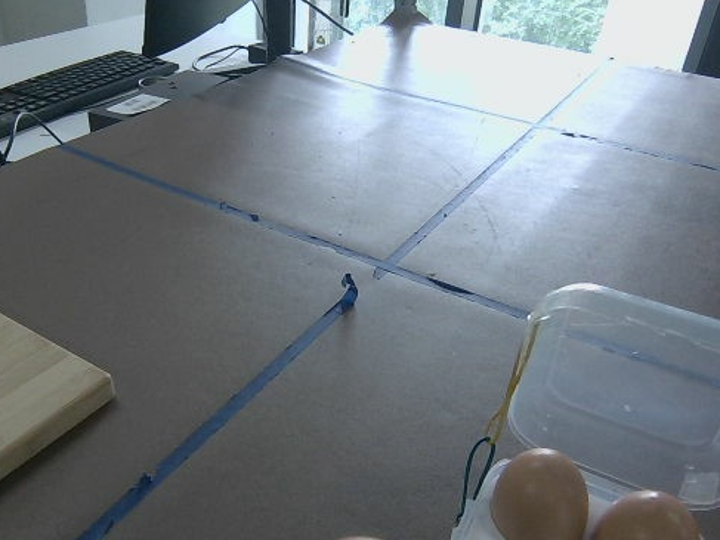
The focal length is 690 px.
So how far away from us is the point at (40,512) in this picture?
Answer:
Close to 34.1 centimeters.
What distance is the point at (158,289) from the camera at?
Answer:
I'd say 51.6 centimeters.
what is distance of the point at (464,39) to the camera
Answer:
I'd say 124.5 centimeters.
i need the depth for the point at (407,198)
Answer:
Close to 67.5 centimeters.
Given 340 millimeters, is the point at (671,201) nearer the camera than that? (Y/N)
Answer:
N
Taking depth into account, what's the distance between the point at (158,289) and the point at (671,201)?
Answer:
Best guess: 51.5 centimeters.
